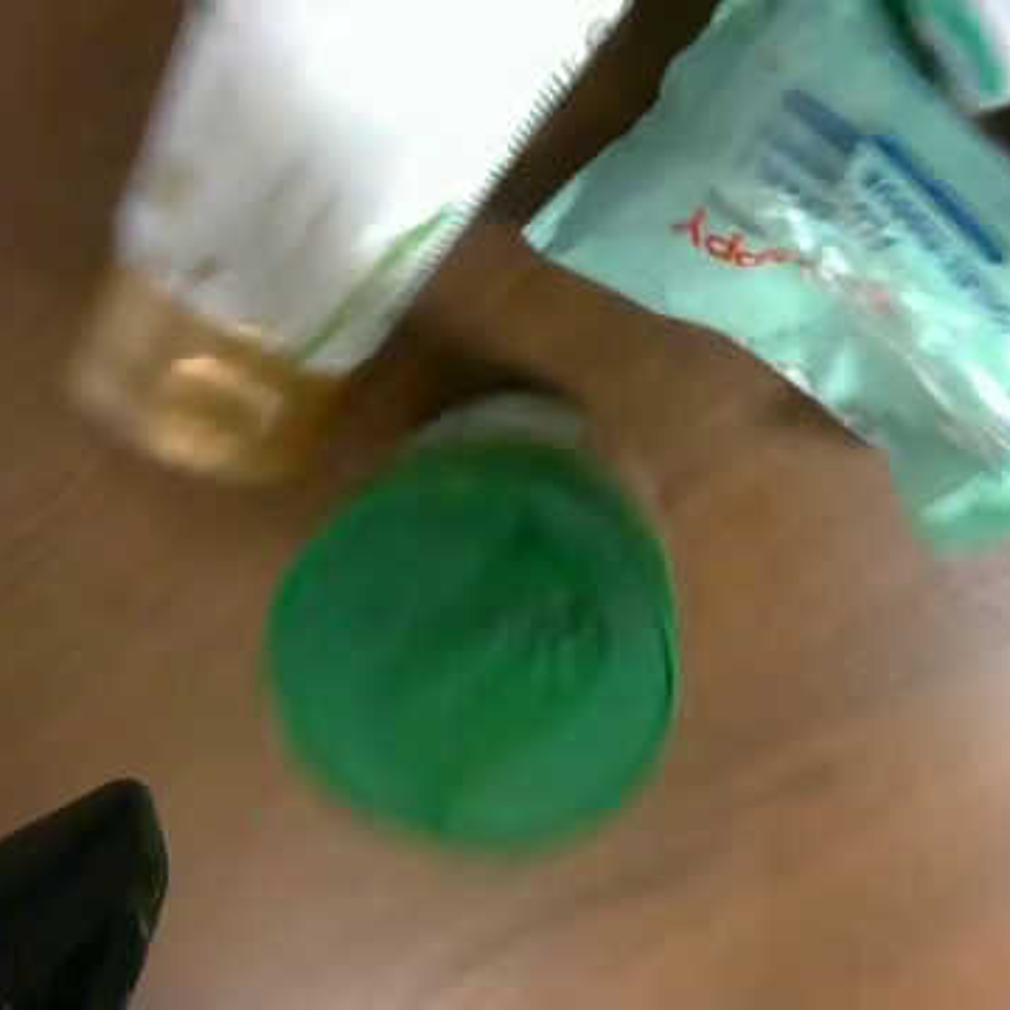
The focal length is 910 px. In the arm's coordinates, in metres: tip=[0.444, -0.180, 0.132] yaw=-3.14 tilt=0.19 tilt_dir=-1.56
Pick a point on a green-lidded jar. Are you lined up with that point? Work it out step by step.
Green-lidded jar: pixel (472, 613)
Where the gripper would land: (612, 663)
Gap right in the picture ≈ -0.021 m
Gap up in the picture ≈ 0.008 m
Picture right, in the arm's axes = (cos(yaw), sin(yaw)) = (cos(-3.14), sin(-3.14)) = (-1.000, -0.002)
Picture up, in the arm's axes = (-sin(yaw), cos(yaw)) = (0.002, -1.000)
Move = gap right × picture right + gap up × picture up = -0.021 × (-1.000, -0.002) + 0.008 × (0.002, -1.000) = (0.021, -0.008) m
Target = tip + move = (0.444, -0.180) + (0.021, -0.008) = (0.465, -0.188) m
Distance to move = √(0.021² + (-0.008)²) = 0.022 m
Lined up (within 0.02 m)? 0.022 ≥ 0.02, so no
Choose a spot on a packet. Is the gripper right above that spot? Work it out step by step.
Packet: pixel (803, 211)
Where the gripper would land: (612, 663)
Gap right in the picture ≈ 0.034 m
Gap up in the picture ≈ 0.069 m
Picture right, in the arm's axes = (cos(yaw), sin(yaw)) = (cos(-3.14), sin(-3.14)) = (-1.000, -0.002)
Picture up, in the arm's axes = (-sin(yaw), cos(yaw)) = (0.002, -1.000)
Move = gap right × picture right + gap up × picture up = 0.034 × (-1.000, -0.002) + 0.069 × (0.002, -1.000) = (-0.034, -0.069) m
Target = tip + move = (0.444, -0.180) + (-0.034, -0.069) = (0.410, -0.249) m
Distance to move = √((-0.034)² + (-0.069)²) = 0.077 m
Lined up (within 0.02 m)? 0.077 ≥ 0.02, so no
